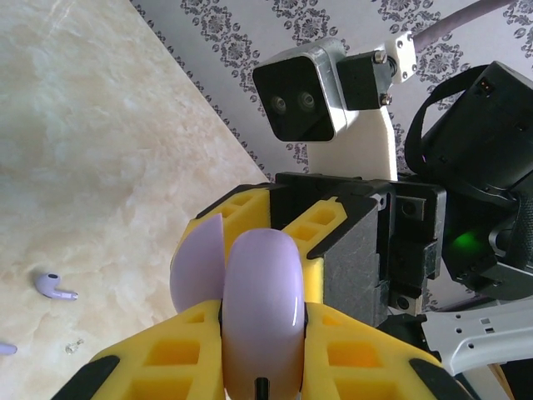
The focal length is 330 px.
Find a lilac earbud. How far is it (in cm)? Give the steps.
Position in the image: (47, 281)
Edges: (40, 275), (65, 299)
Apparent size = sqrt((65 - 40)**2 + (299 - 275)**2) = 35 px
Actual size ~ 2.6 cm
Depth = focal length * actual size / apparent size = 330 * 2.6 / 35 = 24.5 cm
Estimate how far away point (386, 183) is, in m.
0.14
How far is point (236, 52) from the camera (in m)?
0.62
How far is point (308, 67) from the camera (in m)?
0.14
